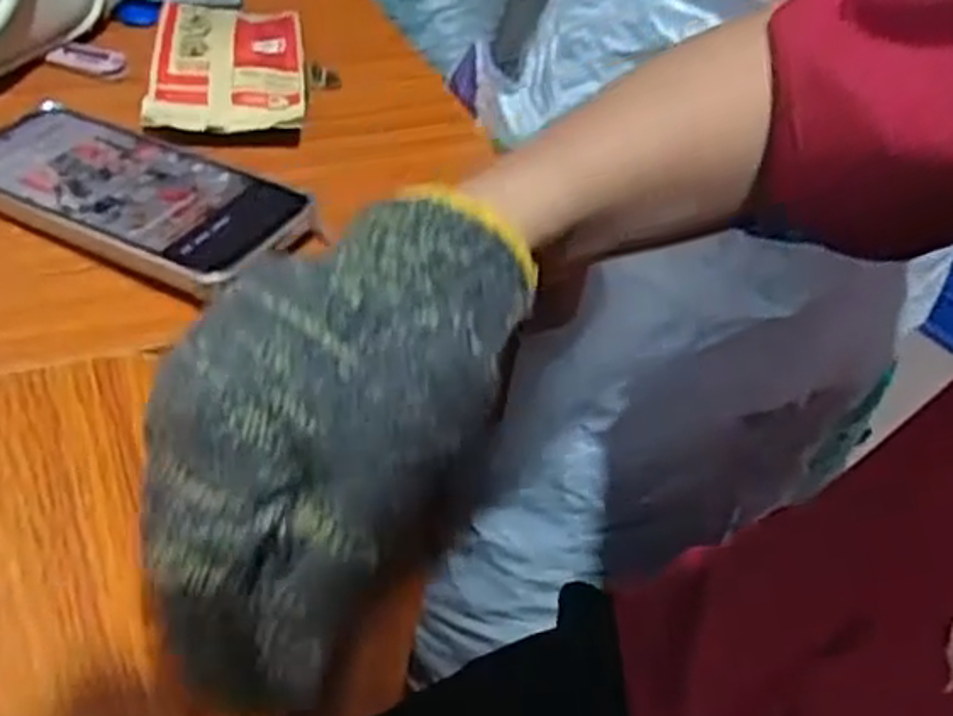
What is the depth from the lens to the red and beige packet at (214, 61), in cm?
57.8
